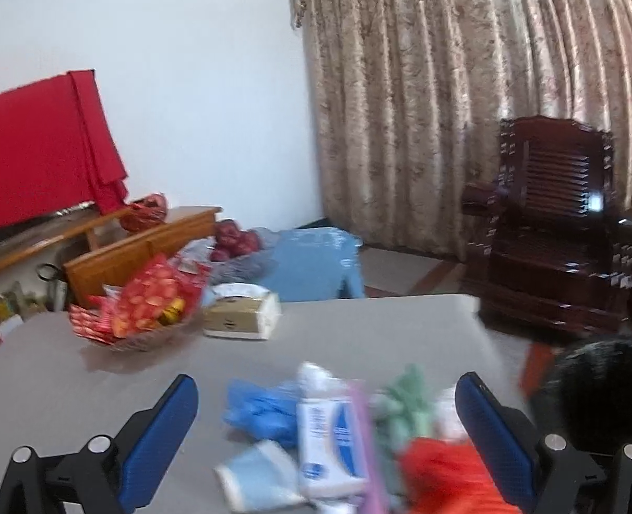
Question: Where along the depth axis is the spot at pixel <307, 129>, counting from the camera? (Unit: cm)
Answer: Approximately 255.9 cm

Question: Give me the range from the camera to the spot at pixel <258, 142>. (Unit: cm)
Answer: Approximately 221.2 cm

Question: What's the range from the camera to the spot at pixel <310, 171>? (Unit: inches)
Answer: Approximately 104.9 in

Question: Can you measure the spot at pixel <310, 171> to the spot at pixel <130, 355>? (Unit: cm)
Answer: Approximately 235.4 cm

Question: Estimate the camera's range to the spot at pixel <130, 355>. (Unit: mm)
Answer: Approximately 516 mm

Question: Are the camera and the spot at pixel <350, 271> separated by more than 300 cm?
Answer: No

